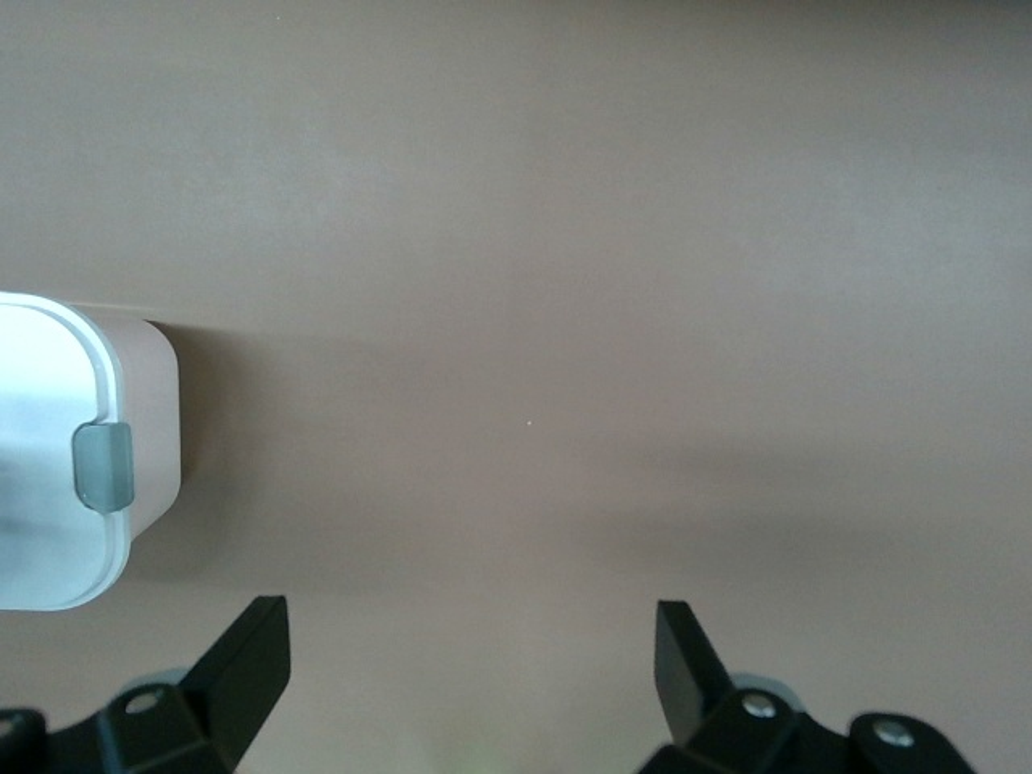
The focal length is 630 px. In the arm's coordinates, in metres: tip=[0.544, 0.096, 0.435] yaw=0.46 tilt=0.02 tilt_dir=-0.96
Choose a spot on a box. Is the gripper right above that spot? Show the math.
Box: pixel (65, 486)
Spot straight below the gripper: (502, 388)
Offset right in the image ~ -0.310 m
Offset up in the image ~ -0.045 m
Image right, in the arm's axes = (cos(yaw), sin(yaw)) = (cos(0.46), sin(0.46)) = (0.896, 0.444)
Image up, in the arm's axes = (-sin(yaw), cos(yaw)) = (-0.444, 0.896)
Move = offset right * image right + offset up * image up = -0.310 * (0.896, 0.444) + (-0.045) * (-0.444, 0.896) = (-0.258, -0.178) m
New position = tip + move = (0.544, 0.096) + (-0.258, -0.178) = (0.286, -0.082) m
Distance to move = sqrt((-0.258)**2 + (-0.178)**2) = 0.313 m
Lined up (within 0.02 m)? 0.313 >= 0.02, so no
